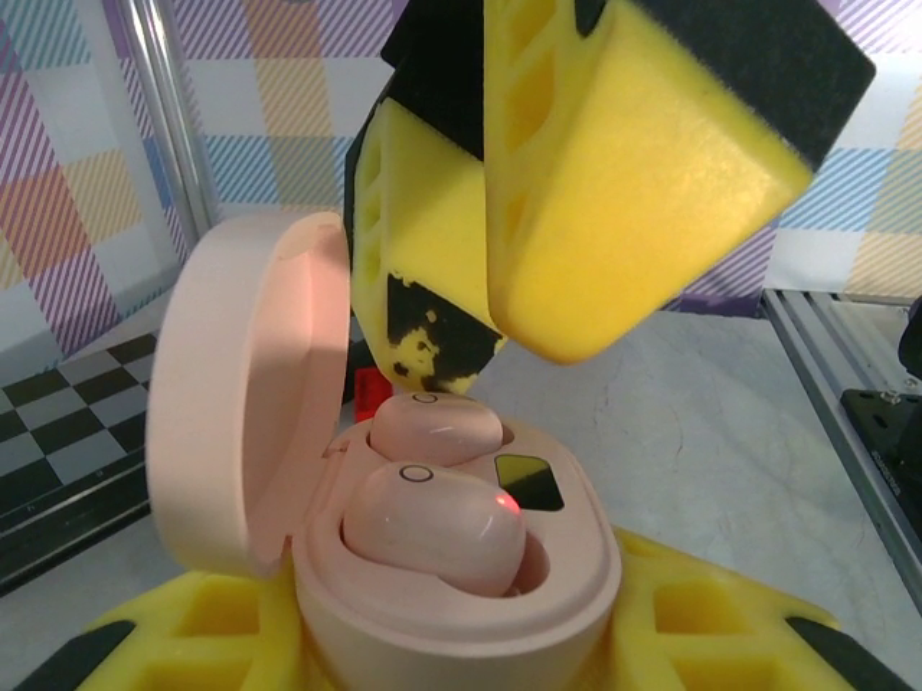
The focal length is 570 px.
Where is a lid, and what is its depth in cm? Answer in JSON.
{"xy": [274, 402], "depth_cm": 7.9}
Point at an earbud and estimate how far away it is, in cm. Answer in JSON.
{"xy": [447, 524], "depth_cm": 6.0}
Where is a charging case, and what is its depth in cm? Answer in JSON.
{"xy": [232, 468], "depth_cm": 5.1}
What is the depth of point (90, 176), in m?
0.616
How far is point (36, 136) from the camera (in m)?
0.552
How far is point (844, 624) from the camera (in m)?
0.311
